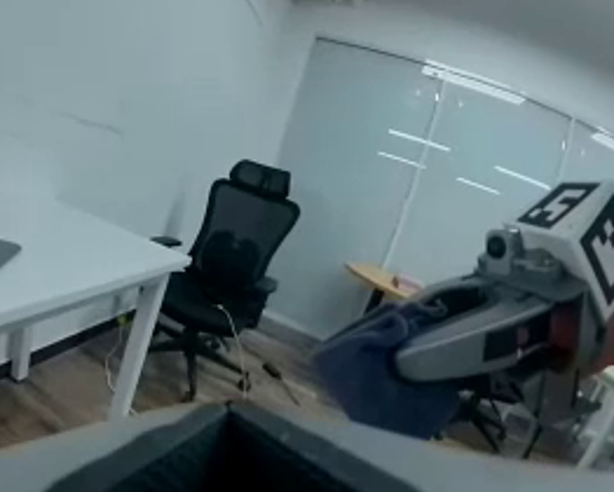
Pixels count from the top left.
Range to the spot at pixel 509,118 in meters?
Answer: Close to 2.38m.
The spot at pixel 230,369 to the spot at pixel 455,43, how far in meters?
Answer: 2.65m
From where this photo was taken, how far away is the spot at pixel 273,186 in meters?
Answer: It's roughly 1.78m from the lens.
what is distance of the spot at pixel 230,369 to the camera
Answer in meters.
Answer: I'd estimate 1.75m.
How far away does the spot at pixel 33,406 sit from the point where this was shot in meters?
Answer: 0.94m from the camera.
Not the pixel distance, the real one: how far is the spot at pixel 277,57 from the spot at pixel 273,186 in meters?
Answer: The distance is about 1.35m.
